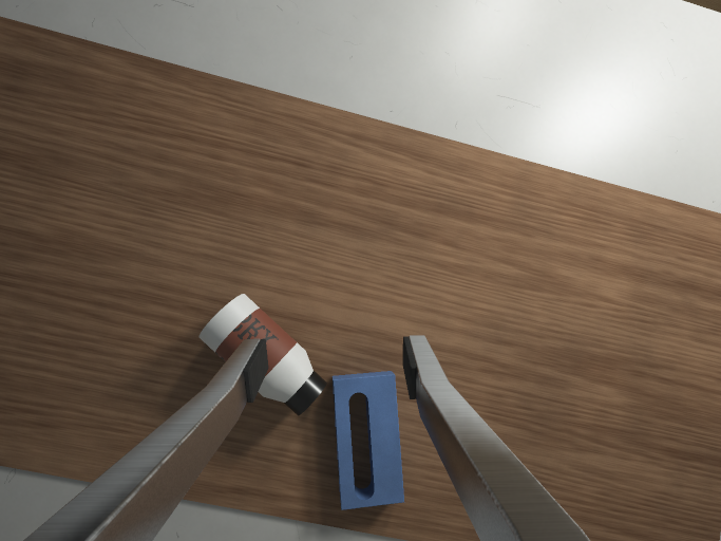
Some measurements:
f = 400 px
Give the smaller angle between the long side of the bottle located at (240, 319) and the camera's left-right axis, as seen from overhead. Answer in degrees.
43 deg
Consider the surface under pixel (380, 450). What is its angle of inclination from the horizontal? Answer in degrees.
0 deg
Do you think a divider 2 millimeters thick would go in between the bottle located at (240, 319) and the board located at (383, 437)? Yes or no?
yes
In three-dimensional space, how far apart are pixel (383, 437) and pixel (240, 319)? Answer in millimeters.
133 millimeters
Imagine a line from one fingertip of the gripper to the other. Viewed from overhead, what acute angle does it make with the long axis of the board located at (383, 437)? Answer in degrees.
87 deg
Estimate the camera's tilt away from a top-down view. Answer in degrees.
8 deg
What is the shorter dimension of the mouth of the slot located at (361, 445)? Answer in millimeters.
14 millimeters
